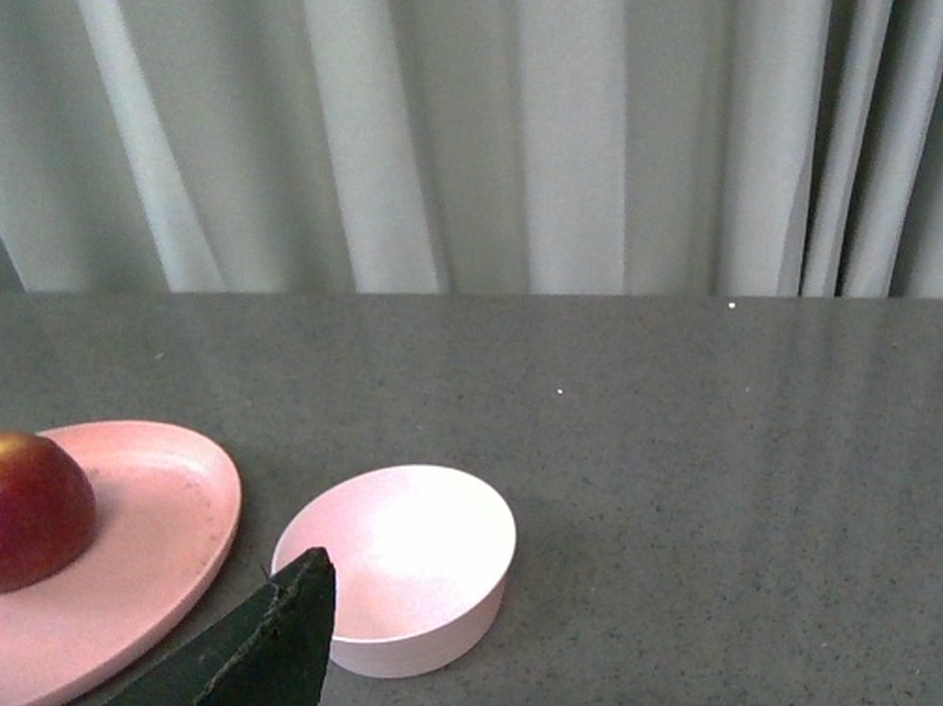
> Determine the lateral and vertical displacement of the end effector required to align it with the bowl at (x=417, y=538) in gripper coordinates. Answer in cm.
left: 10.5, then down: 21.6
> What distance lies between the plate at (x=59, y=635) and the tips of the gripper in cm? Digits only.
40.6
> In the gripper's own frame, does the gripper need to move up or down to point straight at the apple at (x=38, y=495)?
down
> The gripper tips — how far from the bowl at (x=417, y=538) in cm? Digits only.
35.4
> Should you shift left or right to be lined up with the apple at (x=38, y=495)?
left
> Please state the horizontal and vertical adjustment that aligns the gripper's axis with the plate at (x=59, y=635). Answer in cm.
left: 27.8, then down: 22.5
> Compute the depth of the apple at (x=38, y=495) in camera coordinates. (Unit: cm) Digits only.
39.5
